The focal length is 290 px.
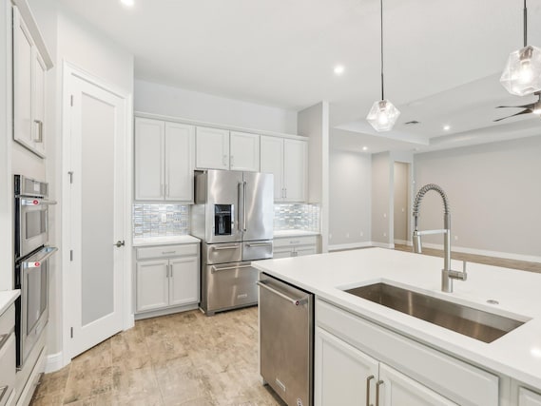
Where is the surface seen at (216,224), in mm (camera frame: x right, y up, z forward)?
(-670, -271, 3571)

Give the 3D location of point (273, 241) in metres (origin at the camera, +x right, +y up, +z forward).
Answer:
(0.04, -0.54, 4.07)

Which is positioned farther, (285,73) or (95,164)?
(285,73)

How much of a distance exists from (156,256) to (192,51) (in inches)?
91.6

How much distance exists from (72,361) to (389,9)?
400 cm

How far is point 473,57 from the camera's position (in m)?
3.11

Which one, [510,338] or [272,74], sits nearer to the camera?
[510,338]

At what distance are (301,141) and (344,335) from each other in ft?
12.2

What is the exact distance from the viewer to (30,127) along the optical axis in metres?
1.84

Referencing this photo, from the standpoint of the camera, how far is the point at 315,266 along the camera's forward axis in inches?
77.2

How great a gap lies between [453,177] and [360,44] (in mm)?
6262

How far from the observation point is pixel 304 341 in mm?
1622

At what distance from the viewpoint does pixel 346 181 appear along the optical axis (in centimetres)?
825

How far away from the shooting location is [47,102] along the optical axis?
231 cm

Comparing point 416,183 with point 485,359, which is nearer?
point 485,359

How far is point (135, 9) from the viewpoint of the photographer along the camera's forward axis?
243 cm

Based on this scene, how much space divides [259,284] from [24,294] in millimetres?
1324

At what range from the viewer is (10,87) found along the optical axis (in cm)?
150

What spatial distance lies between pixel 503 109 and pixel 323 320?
5735 millimetres

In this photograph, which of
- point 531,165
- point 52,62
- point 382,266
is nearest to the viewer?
point 382,266

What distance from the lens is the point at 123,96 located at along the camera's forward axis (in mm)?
2990

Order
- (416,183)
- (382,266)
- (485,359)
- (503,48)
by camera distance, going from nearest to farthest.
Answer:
1. (485,359)
2. (382,266)
3. (503,48)
4. (416,183)

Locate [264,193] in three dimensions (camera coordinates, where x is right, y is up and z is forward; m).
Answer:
(-0.07, 0.13, 3.89)
